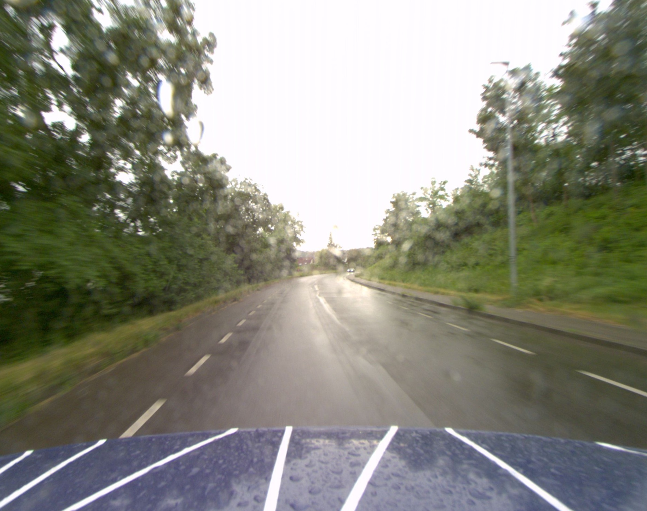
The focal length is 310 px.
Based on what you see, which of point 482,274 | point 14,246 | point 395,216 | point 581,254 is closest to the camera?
point 14,246

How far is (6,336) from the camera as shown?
14.0 ft

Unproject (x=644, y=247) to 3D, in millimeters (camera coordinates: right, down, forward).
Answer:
(9581, -197, 10651)

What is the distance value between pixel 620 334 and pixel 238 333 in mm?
8614

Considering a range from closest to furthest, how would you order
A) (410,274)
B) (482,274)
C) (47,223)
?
(47,223) < (482,274) < (410,274)

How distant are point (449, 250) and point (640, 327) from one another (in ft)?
57.5

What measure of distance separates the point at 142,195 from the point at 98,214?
2.72 meters

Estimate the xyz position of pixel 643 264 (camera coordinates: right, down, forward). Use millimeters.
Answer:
(9153, 293, 10151)

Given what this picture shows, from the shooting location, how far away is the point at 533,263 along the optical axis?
564 inches

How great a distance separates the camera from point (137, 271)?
7533mm

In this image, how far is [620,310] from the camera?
8.83 meters

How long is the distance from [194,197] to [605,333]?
42.0 ft

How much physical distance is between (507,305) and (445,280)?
8301mm

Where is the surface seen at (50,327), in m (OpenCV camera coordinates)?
(-5.45, 1.42, 5.54)

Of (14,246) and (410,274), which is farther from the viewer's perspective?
(410,274)

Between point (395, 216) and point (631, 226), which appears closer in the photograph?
point (631, 226)

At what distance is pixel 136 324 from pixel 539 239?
18.0 meters

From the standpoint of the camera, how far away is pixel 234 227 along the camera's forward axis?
81.1 ft

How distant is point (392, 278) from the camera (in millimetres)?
30062

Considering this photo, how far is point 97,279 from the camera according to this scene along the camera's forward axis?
5.54 m

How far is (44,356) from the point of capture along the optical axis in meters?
4.80

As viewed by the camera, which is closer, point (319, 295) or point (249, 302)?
point (249, 302)

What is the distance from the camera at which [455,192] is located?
1371 inches
